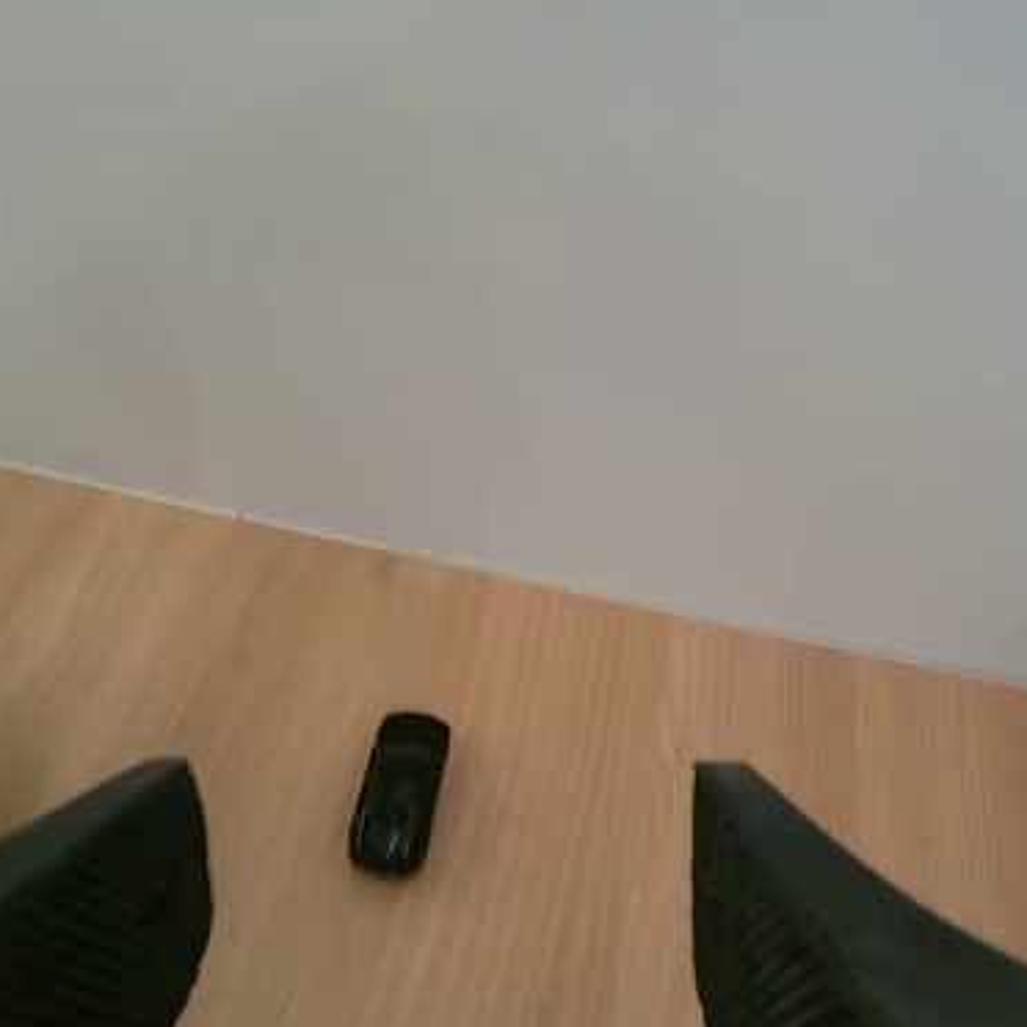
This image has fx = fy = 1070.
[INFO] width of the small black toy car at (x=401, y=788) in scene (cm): 2.6
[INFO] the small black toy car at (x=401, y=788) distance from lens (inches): 15.0
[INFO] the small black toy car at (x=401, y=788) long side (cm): 6.3
